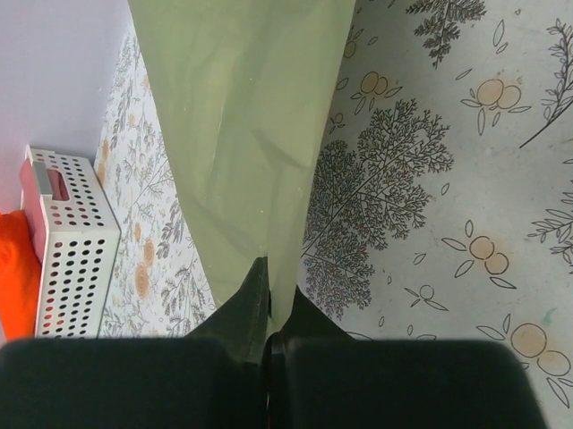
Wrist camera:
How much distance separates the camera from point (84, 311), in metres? The depth is 0.511 m.
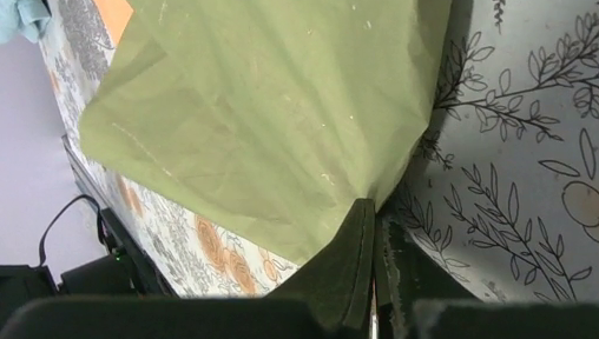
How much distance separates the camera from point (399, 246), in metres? The depth is 0.103 m.
